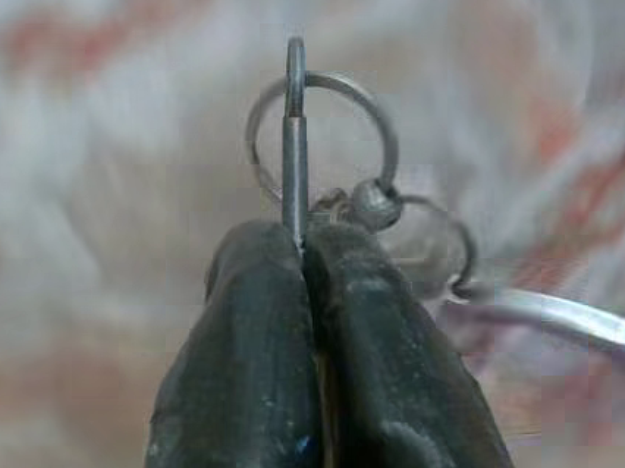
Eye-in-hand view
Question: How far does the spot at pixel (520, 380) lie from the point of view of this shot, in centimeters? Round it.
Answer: About 30 cm from the camera.

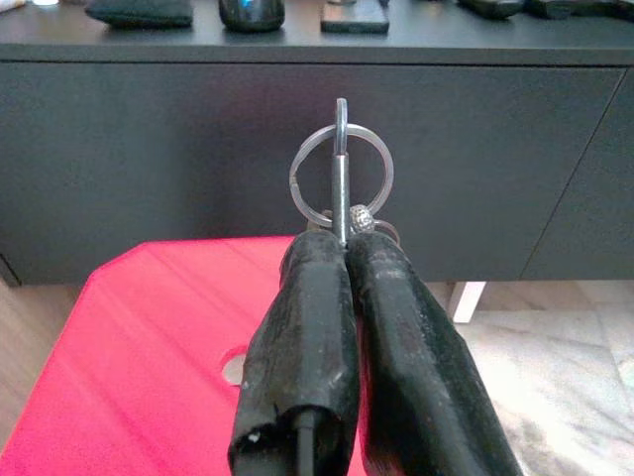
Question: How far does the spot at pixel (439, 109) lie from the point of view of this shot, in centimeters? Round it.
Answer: About 43 cm from the camera.

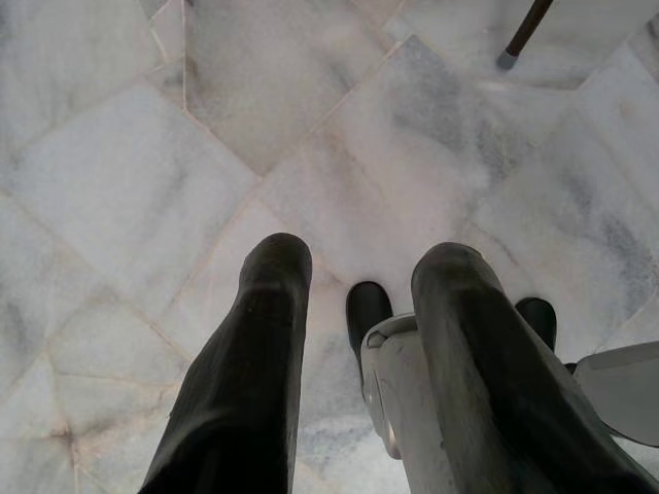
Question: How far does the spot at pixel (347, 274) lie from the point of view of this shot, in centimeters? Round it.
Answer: About 64 cm from the camera.

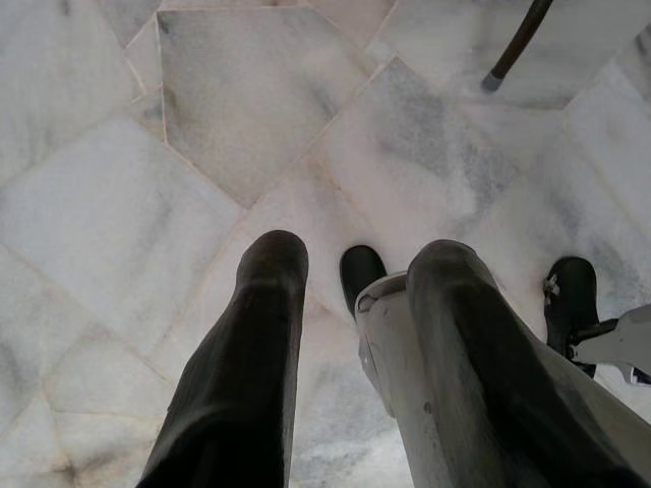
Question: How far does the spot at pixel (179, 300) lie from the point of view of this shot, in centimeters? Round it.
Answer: About 64 cm from the camera.

